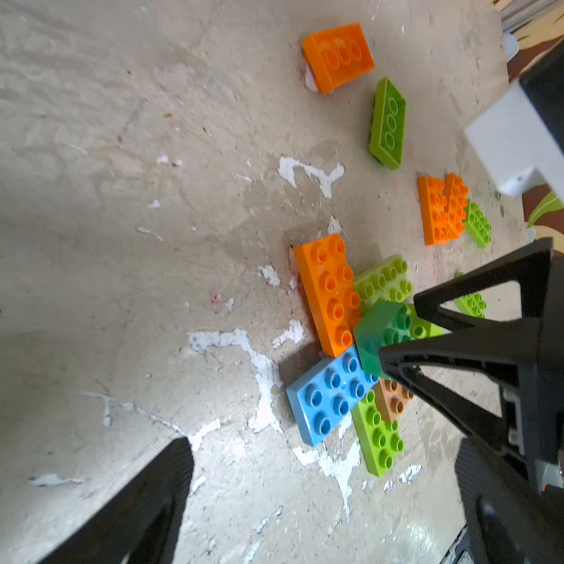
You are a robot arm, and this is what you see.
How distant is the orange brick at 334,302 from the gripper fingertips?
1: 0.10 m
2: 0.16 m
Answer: 1: 0.10 m
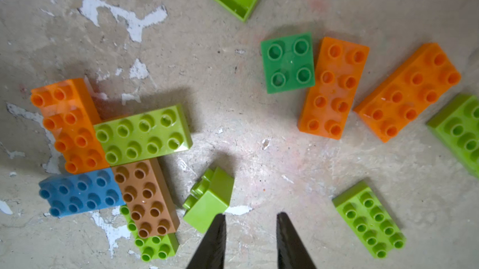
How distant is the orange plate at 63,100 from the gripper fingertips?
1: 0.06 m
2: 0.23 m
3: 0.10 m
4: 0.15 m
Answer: 4: 0.15 m
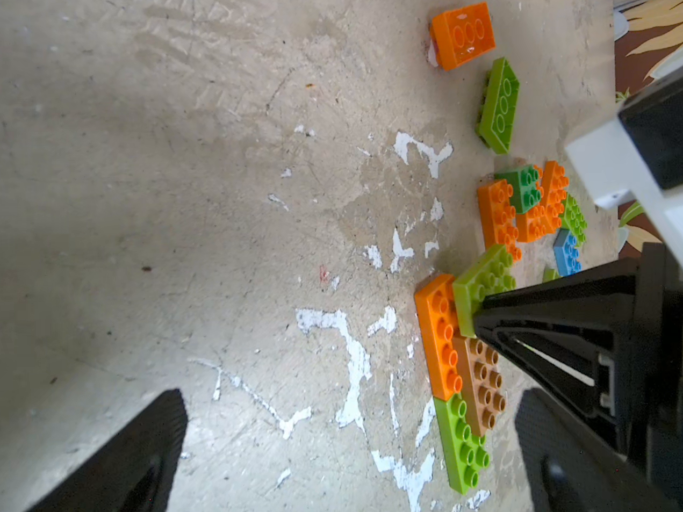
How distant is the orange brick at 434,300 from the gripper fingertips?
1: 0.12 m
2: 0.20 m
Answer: 1: 0.12 m
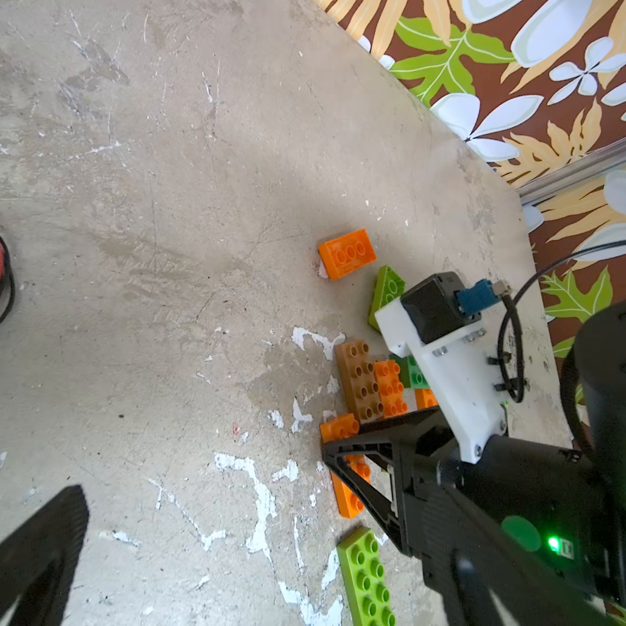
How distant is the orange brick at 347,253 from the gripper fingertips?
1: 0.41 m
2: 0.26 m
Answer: 2: 0.26 m
